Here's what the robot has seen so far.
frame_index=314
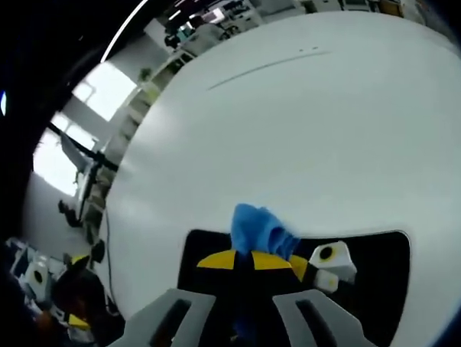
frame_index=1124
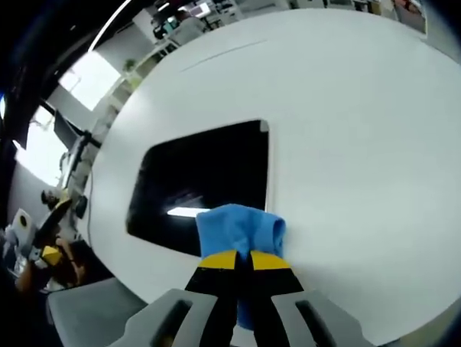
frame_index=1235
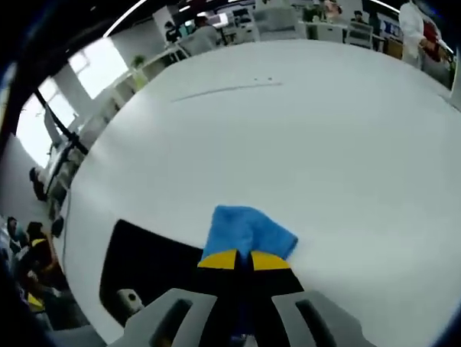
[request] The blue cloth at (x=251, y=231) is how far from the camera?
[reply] The camera is 111 mm from the blue cloth at (x=251, y=231).
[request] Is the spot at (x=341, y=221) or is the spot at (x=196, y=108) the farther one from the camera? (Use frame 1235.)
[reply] I think the spot at (x=196, y=108).
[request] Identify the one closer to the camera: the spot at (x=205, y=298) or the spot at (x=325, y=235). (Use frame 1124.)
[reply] The spot at (x=205, y=298), I think.
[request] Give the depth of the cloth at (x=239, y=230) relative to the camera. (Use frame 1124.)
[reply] That's 113 mm.
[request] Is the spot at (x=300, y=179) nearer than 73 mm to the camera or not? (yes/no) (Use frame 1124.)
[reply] No.
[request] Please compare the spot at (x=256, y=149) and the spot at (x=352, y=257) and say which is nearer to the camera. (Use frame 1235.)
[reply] That would be the spot at (x=352, y=257).
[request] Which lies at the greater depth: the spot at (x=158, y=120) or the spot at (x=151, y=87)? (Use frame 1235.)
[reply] The spot at (x=151, y=87) is the more distant one.
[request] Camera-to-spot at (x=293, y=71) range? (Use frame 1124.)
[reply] 211 mm.
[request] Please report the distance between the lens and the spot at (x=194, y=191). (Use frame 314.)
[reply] Close to 217 mm.
